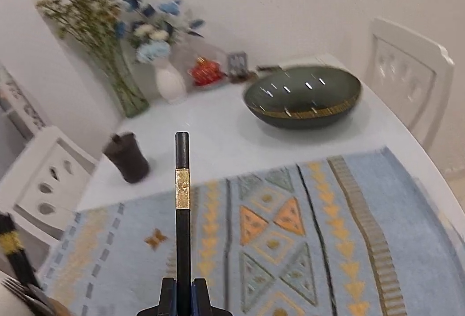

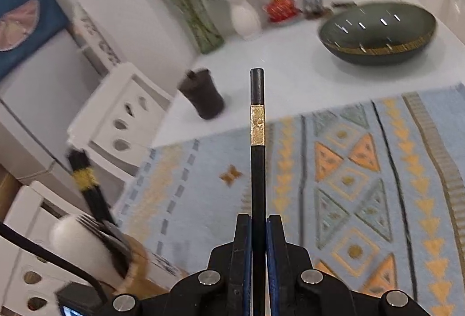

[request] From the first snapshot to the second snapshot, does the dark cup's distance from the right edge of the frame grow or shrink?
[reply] Shrink
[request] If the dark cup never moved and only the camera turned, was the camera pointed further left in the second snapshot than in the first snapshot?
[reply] Yes
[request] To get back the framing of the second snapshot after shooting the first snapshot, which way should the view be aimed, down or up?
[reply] Down
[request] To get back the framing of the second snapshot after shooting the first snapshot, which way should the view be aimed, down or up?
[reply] Down
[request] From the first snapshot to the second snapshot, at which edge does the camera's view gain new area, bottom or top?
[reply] Bottom
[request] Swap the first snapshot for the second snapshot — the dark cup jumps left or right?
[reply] Right
